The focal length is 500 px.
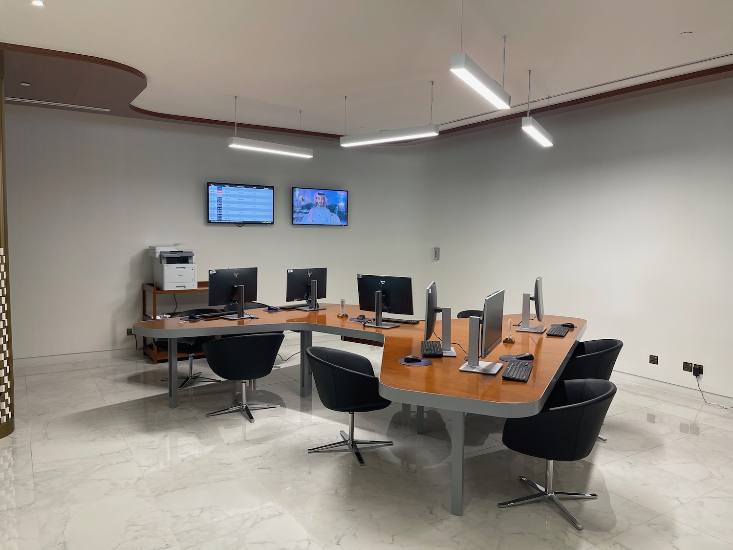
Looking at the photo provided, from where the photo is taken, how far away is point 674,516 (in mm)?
2928

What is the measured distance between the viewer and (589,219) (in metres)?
6.11

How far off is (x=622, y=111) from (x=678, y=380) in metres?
3.09

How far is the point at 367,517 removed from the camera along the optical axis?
9.46 feet

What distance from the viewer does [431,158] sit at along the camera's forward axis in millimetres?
8305

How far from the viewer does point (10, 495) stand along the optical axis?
305 centimetres

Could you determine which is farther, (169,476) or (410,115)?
(410,115)

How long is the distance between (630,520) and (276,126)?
6.23 meters

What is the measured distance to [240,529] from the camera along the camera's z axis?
2.74 meters

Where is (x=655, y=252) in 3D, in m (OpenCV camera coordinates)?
(3.20, -0.25, 5.50)

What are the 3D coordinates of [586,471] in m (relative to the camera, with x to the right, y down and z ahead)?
(1.54, 1.38, 3.48)

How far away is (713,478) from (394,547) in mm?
2391

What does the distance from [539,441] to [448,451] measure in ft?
3.71

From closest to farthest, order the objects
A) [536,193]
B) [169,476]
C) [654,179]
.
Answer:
[169,476] < [654,179] < [536,193]

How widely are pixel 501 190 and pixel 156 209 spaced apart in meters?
4.83

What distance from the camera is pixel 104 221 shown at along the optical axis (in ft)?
20.8

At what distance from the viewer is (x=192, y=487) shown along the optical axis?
126 inches

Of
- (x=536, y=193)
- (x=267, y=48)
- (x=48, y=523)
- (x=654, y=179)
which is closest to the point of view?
(x=48, y=523)

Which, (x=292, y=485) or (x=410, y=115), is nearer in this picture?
(x=292, y=485)

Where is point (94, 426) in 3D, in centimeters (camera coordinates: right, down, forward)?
(-231, 129, 422)

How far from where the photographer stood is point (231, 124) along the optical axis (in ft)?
22.5

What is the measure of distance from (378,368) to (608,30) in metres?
4.15
